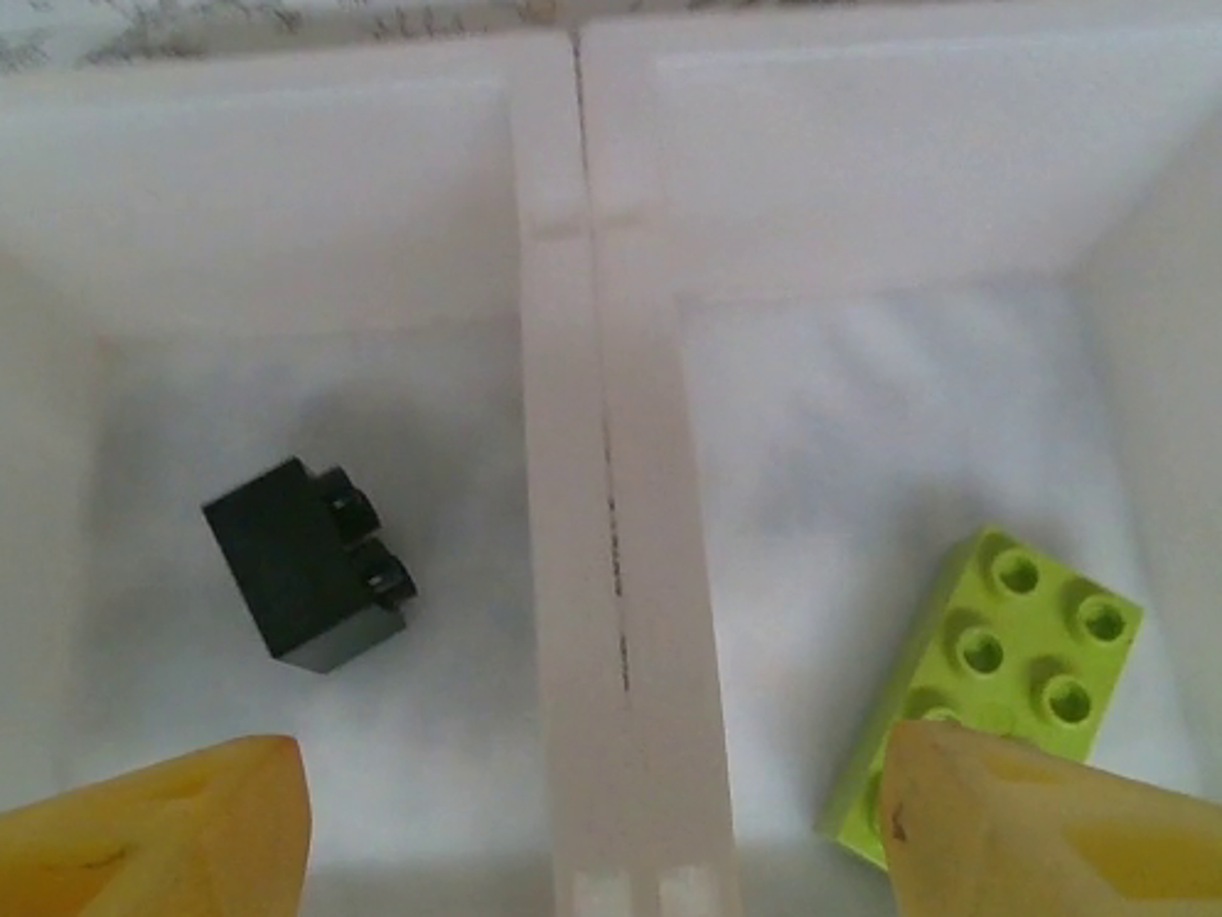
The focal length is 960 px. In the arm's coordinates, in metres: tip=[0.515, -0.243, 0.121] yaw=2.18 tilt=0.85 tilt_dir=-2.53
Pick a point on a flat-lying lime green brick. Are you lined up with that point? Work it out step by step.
Flat-lying lime green brick: pixel (1019, 645)
Spot straight below the gripper: (594, 785)
Offset right in the image ≈ 0.077 m
Offset up in the image ≈ 0.026 m
Image right, in the arm's axes = (cos(yaw), sin(yaw)) = (cos(2.18), sin(2.18)) = (-0.572, 0.820)
Image up, in the arm's axes = (-sin(yaw), cos(yaw)) = (-0.820, -0.572)
Move = offset right * image right + offset up * image up = 0.077 * (-0.572, 0.820) + 0.026 * (-0.820, -0.572) = (-0.065, 0.048) m
Goal = tip + move = (0.515, -0.243) + (-0.065, 0.048) = (0.450, -0.195) m
Length of the move = sqrt((-0.065)^2 + 0.048^2) = 0.081 m
Lined up (within 0.02 m)? 0.081 >= 0.02, so no
